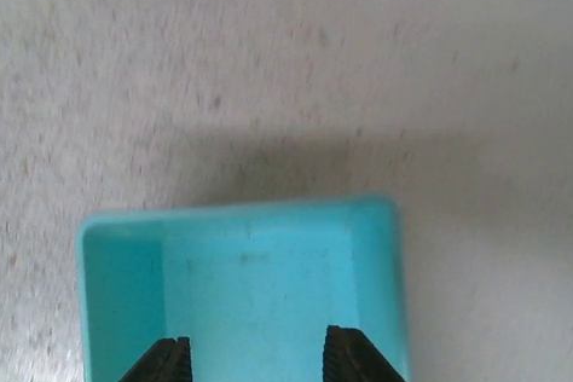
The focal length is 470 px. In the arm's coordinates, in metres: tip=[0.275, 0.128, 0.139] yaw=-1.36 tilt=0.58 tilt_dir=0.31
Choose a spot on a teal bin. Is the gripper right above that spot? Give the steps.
Teal bin: at (249, 279)
Going straight down, the gripper lands at: (271, 292)
Offset right in the picture ≈ -0.011 m
Offset up in the picture ≈ 0.005 m
Picture right, in the arm's axes = (cos(yaw), sin(yaw)) = (cos(-1.36), sin(-1.36)) = (0.209, -0.978)
Picture up, in the arm's axes = (-sin(yaw), cos(yaw)) = (0.978, 0.209)
Move = offset right · picture right + offset up · picture up = -0.011 · (0.209, -0.978) + 0.005 · (0.978, 0.209) = (0.003, 0.012) m
New position = tip + move = (0.275, 0.128) + (0.003, 0.012) = (0.278, 0.140) m
Distance to move = √(0.003² + 0.012²) = 0.012 m
Lined up (within 0.02 m)? 0.012 < 0.02, so yes
